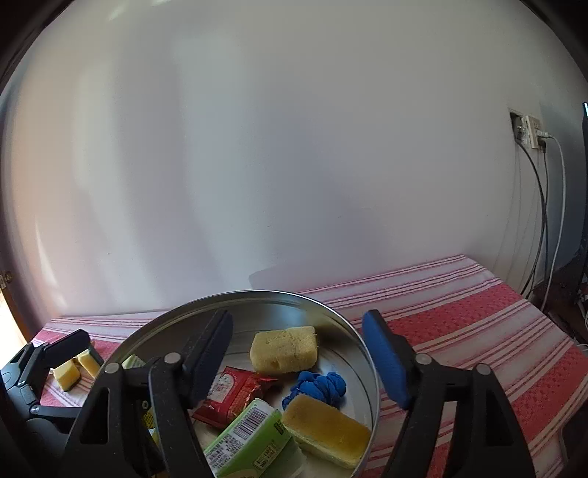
the spot at pixel 137,268 distance from lens: 35.5 cm
line length the spot at pixel 436,89 to the spot at pixel 137,268: 62.4 cm
the spot at pixel 140,107 depth estimate: 25.1 cm
